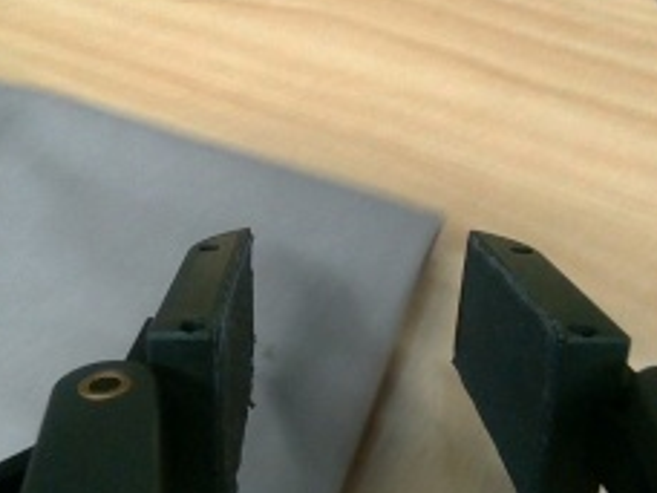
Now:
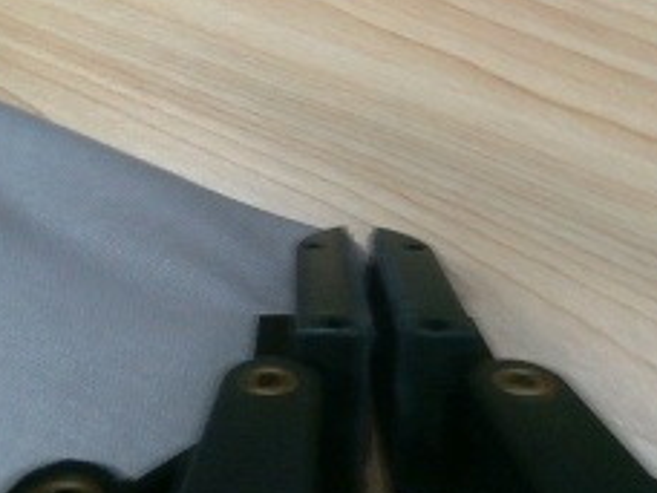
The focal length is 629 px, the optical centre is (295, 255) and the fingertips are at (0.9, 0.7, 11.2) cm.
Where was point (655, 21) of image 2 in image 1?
[629, 19]
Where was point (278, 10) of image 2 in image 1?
[306, 25]
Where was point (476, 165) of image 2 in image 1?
[482, 138]
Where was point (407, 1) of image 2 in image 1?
[415, 13]
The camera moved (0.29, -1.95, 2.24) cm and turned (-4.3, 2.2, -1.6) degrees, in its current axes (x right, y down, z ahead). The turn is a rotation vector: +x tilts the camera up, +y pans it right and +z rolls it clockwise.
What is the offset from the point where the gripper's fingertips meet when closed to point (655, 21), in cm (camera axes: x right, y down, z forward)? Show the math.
In image 1: (629, 19)
Lens distortion: small
Corrected for the turn = (629, 19) rotated by (4.3, -2.2, 1.6) degrees = (615, -22)
Shift in y = -22 − 21 = -43 px
Pixels from centre = -22 − 255 = -277 px
Depth = (focal length × move down − pixels from centre × move ahead) ÷ shift = (629 × (-1.95) − (-277) × 2.24) ÷ (-43) = (-1226.55 − (-620.48)) ÷ (-43) = -606.07 ÷ (-43) = 14.1 cm
Right of the camera = (x − centre x) × depth ÷ focal length = (655 − 295) × 14.1 ÷ 629 = 8.1 cm
Down from the camera = (y − centre y) × depth ÷ focal length = (21 − 255) × 14.1 ÷ 629 = -5.2 cm
Offset = (right, down, depth) − fingertips = (8.1, -5.2, 14.1) − (0.9, 0.7, 11.2) = (7.2, -5.9, 2.9) cm
Between the fingers? no
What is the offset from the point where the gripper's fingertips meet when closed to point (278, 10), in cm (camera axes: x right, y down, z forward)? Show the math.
In image 1: (306, 25)
Lens distortion: small
Corrected for the turn = (306, 25) rotated by (4.3, -2.2, 1.6) degrees = (289, -30)
Shift in y = -30 − 10 = -40 px
Pixels from centre = -30 − 255 = -285 px
Depth = (focal length × move down − pixels from centre × move ahead) ÷ shift = (629 × (-1.95) − (-285) × 2.24) ÷ (-40) = (-1226.55 − (-638.4)) ÷ (-40) = -588.15 ÷ (-40) = 14.7 cm
Right of the camera = (x − centre x) × depth ÷ focal length = (278 − 295) × 14.7 ÷ 629 = -0.4 cm
Down from the camera = (y − centre y) × depth ÷ focal length = (10 − 255) × 14.7 ÷ 629 = -5.7 cm
Offset = (right, down, depth) − fingertips = (-0.4, -5.7, 14.7) − (0.9, 0.7, 11.2) = (-1.3, -6.4, 3.5) cm
Between the fingers? no
